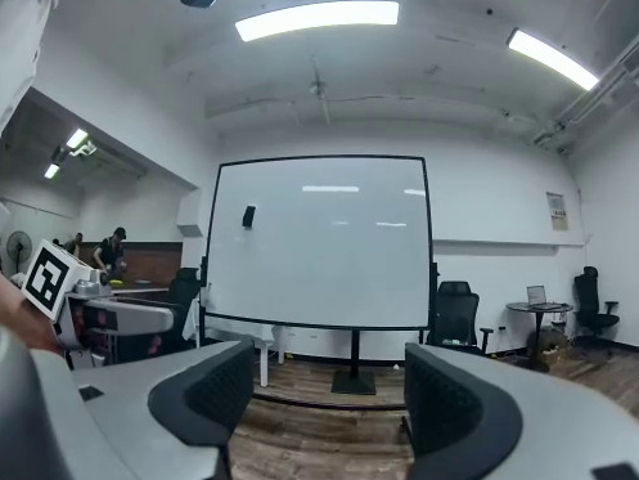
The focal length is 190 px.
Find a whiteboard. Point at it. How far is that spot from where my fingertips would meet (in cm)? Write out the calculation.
Where the fingertips would meet: at (313, 341), depth ≈ 10.7 cm
Whiteboard: at (322, 243), depth ≈ 97.5 cm
Forward = object depth − fingertip depth = 97.5 − 10.7 = 86.8 cm
Right of the fingertips ≈ -1.1 cm
Down from the fingertips ≈ -8.3 cm
Distance = √(forward² + right² + down²) = √(86.8² + (-1.1)² + (-8.3)²) = 87.2 cm
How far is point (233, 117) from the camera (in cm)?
238.9
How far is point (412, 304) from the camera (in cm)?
89.8
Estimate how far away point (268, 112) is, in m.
2.331
